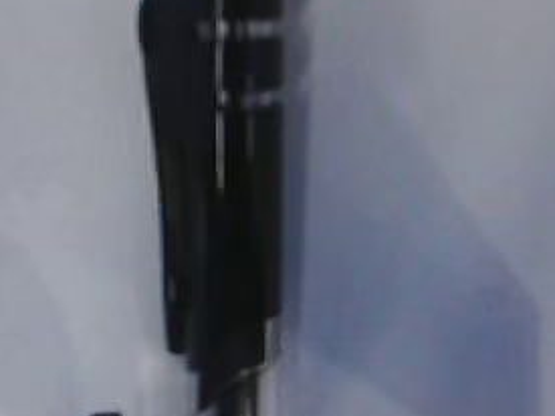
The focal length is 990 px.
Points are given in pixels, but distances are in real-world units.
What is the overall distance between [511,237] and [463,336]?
0.047 feet

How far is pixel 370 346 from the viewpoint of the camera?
0.413 ft

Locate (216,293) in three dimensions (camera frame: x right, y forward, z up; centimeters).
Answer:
(-0.7, 11.6, -1.0)

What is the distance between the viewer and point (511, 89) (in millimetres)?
116

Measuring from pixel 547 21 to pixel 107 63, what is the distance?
5.2cm

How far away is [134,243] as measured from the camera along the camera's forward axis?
0.125 m

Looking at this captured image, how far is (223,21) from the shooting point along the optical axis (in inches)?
4.26

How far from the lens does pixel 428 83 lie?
0.382 feet

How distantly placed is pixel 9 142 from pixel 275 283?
3.7 cm

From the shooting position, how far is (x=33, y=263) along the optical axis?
5.02 inches

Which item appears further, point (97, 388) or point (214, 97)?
point (97, 388)

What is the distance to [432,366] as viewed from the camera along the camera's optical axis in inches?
4.95

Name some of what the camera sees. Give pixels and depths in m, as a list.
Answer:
- pen (229, 309): 0.116 m

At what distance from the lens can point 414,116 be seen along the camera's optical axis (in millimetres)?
118

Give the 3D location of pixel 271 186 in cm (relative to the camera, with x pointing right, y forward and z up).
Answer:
(-0.1, 11.5, 0.2)

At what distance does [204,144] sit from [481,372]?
4.6 centimetres
